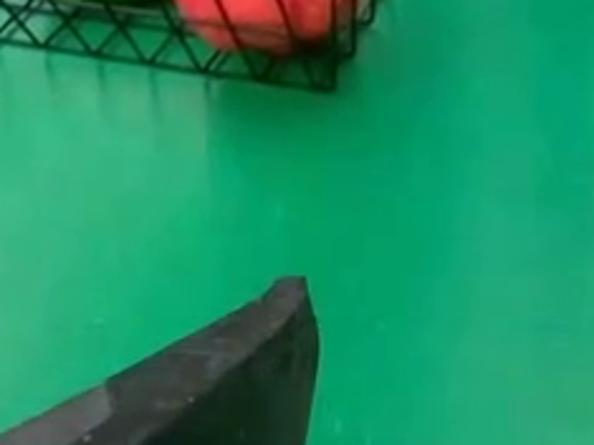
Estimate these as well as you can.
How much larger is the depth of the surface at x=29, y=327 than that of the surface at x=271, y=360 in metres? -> Roughly 0.222 metres
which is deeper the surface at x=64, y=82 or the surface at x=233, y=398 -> The surface at x=64, y=82
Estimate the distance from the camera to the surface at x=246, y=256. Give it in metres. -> Roughly 0.317 metres
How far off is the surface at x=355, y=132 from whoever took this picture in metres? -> Roughly 0.350 metres
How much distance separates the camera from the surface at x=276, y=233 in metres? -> Roughly 0.322 metres
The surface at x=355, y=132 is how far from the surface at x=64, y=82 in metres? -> Roughly 0.140 metres
